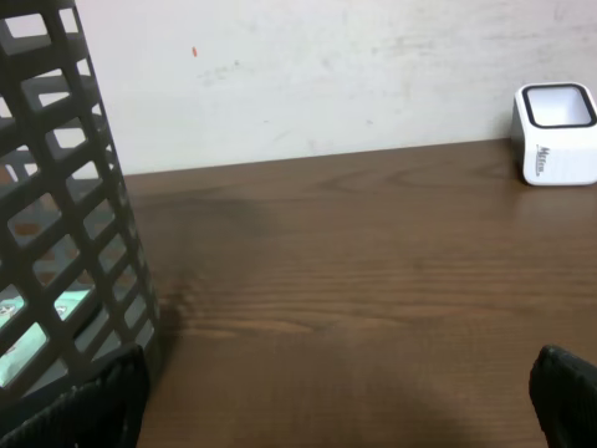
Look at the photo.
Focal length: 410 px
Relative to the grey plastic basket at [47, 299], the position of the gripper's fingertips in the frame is lower.
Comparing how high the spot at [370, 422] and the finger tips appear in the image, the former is lower.
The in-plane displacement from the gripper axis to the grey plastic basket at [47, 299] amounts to 13.1 cm left and 3.9 cm down.
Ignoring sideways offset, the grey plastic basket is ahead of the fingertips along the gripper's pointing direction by 7.8 cm.
